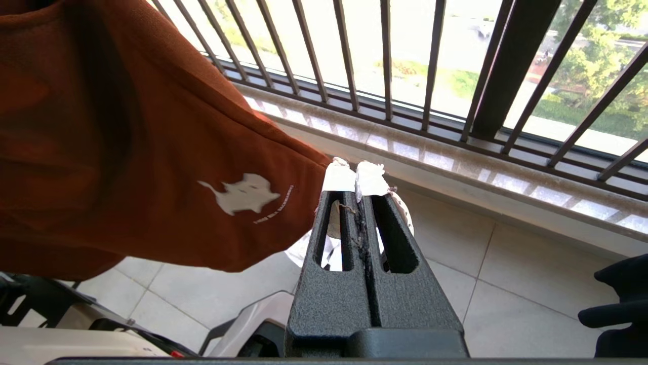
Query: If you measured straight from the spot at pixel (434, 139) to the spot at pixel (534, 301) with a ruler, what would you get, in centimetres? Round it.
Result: 67 centimetres
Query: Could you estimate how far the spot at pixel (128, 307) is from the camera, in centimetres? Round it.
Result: 143 centimetres
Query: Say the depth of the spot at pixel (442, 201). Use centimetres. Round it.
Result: 137 centimetres
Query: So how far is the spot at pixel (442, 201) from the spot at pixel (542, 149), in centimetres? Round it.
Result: 44 centimetres
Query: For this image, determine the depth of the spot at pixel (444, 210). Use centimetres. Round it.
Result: 135 centimetres
